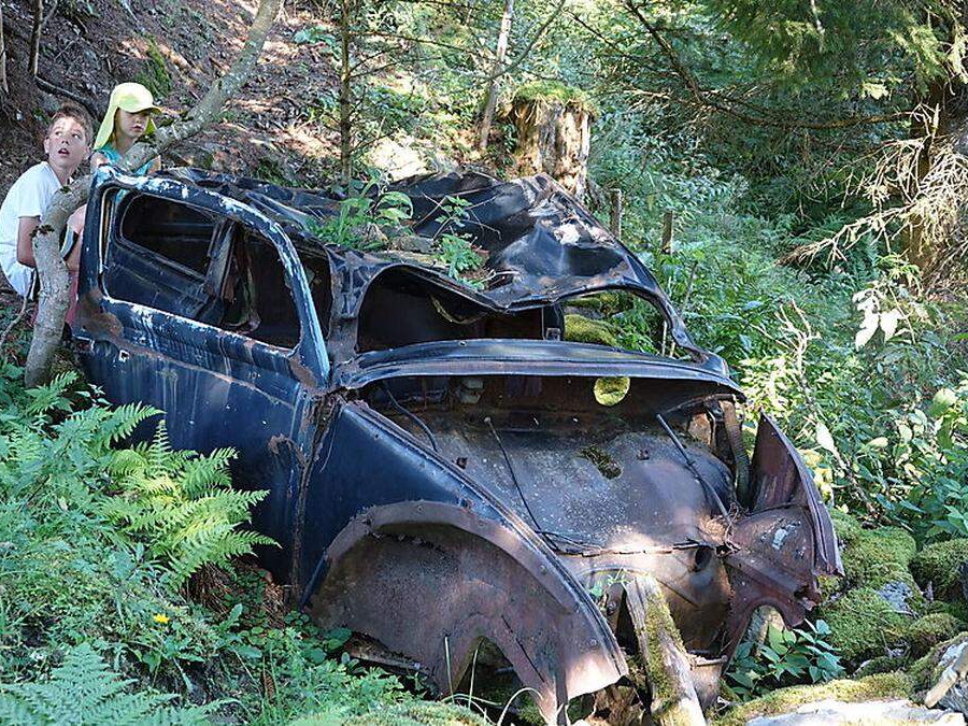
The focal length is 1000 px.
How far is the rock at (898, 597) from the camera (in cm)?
475.8
